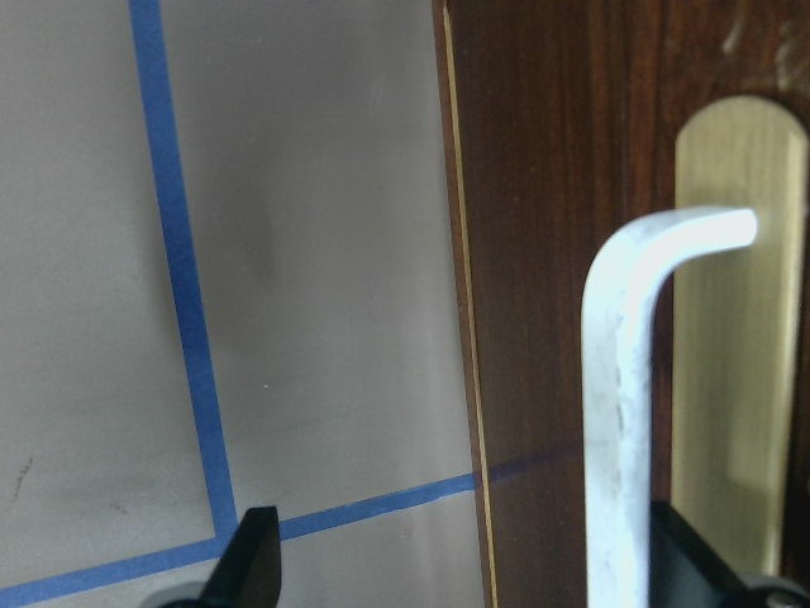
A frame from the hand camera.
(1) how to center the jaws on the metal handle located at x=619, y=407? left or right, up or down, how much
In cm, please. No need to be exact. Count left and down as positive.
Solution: (-3, -4)
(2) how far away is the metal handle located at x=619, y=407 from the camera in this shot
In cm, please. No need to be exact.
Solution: 12
